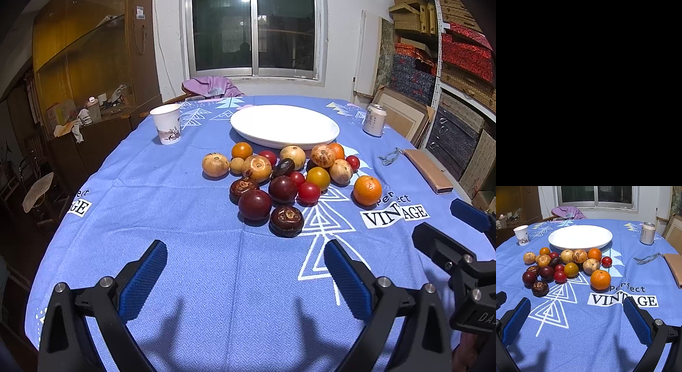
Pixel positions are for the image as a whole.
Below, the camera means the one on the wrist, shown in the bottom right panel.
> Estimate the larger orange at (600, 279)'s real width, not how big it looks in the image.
4.6 centimeters
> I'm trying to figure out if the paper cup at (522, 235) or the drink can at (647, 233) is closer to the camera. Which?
the drink can
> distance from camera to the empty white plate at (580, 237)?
49.1 centimeters
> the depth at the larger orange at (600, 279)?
24.0 centimeters
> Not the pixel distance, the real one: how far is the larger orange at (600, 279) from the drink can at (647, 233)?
33.6 centimeters
